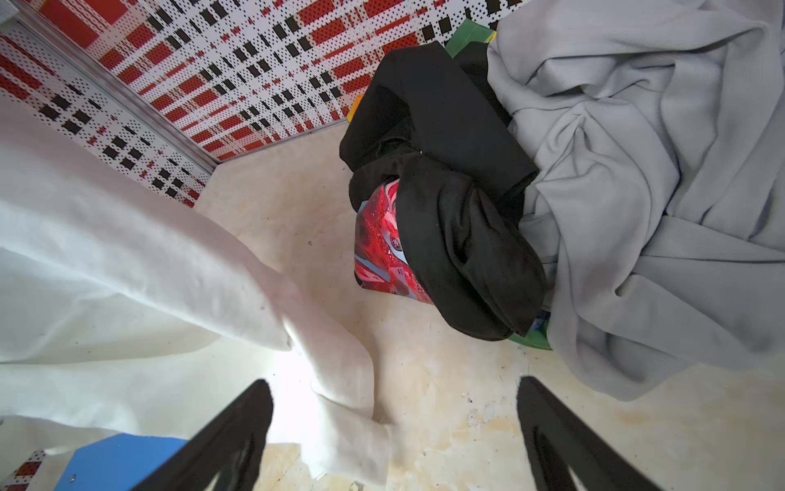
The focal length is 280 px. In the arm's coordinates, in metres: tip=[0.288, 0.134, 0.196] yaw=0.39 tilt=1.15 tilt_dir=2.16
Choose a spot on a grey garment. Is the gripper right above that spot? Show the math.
Grey garment: pixel (639, 91)
Spot straight below the gripper: (483, 432)
Offset right in the image ≈ 0.156 m
Offset up in the image ≈ 0.167 m
Image right, in the arm's axes = (cos(yaw), sin(yaw)) = (cos(0.39), sin(0.39)) = (0.925, 0.380)
Image up, in the arm's axes = (-sin(yaw), cos(yaw)) = (-0.380, 0.925)
Move = offset right · image right + offset up · image up = 0.156 · (0.925, 0.380) + 0.167 · (-0.380, 0.925) = (0.081, 0.214) m
New position = tip + move = (0.288, 0.134) + (0.081, 0.214) = (0.369, 0.348) m
Length of the move = √(0.081² + 0.214²) = 0.229 m
Lined up (within 0.02 m)? 0.229 ≥ 0.02, so no
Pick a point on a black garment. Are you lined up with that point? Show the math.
Black garment: pixel (426, 134)
Spot straight below the gripper: (483, 432)
Offset right in the image ≈ 0.008 m, ignoring height (the point only appears left of the landing spot because of the viewpoint)
Offset up in the image ≈ 0.222 m
Image right, in the arm's axes = (cos(yaw), sin(yaw)) = (cos(0.39), sin(0.39)) = (0.925, 0.380)
Image up, in the arm's axes = (-sin(yaw), cos(yaw)) = (-0.380, 0.925)
Move = offset right · image right + offset up · image up = 0.008 · (0.925, 0.380) + 0.222 · (-0.380, 0.925) = (-0.077, 0.208) m
New position = tip + move = (0.288, 0.134) + (-0.077, 0.208) = (0.211, 0.342) m
Length of the move = √((-0.077)² + 0.208²) = 0.222 m
Lined up (within 0.02 m)? 0.222 ≥ 0.02, so no
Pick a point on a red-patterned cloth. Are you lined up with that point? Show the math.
Red-patterned cloth: pixel (372, 241)
Spot straight below the gripper: (483, 432)
Offset right in the image ≈ -0.072 m
Offset up in the image ≈ 0.155 m
Image right, in the arm's axes = (cos(yaw), sin(yaw)) = (cos(0.39), sin(0.39)) = (0.925, 0.380)
Image up, in the arm's axes = (-sin(yaw), cos(yaw)) = (-0.380, 0.925)
Move = offset right · image right + offset up · image up = -0.072 · (0.925, 0.380) + 0.155 · (-0.380, 0.925) = (-0.126, 0.116) m
New position = tip + move = (0.288, 0.134) + (-0.126, 0.116) = (0.162, 0.250) m
Length of the move = √((-0.126)² + 0.116²) = 0.171 m
Lined up (within 0.02 m)? 0.171 ≥ 0.02, so no
